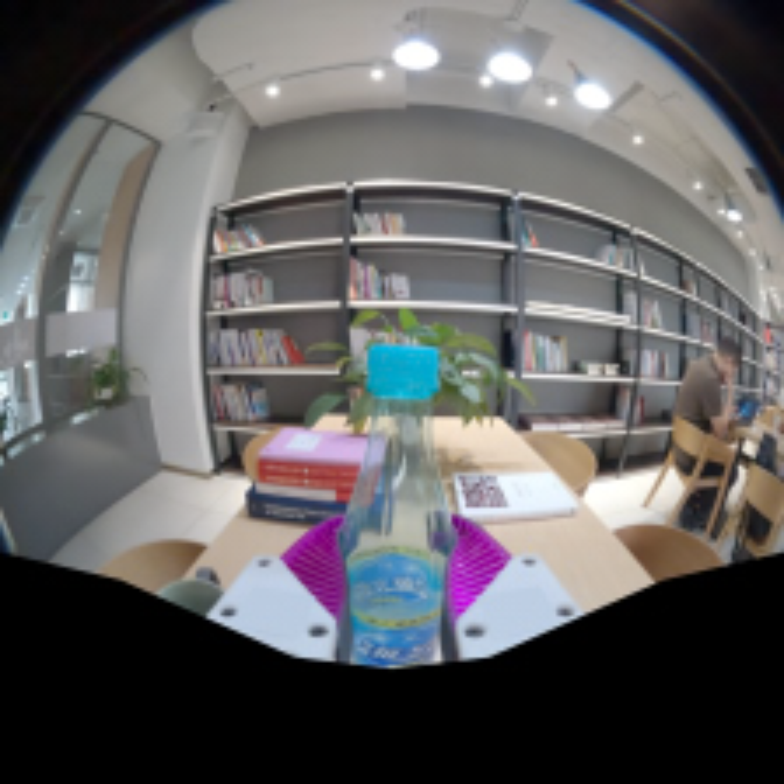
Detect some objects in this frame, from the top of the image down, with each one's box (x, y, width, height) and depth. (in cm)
1. wooden chair: [522, 430, 76, 67]; 89.0 cm
2. white book: [455, 472, 123, 50]; 54.0 cm
3. dark blue book: [245, 486, 101, 36]; 46.8 cm

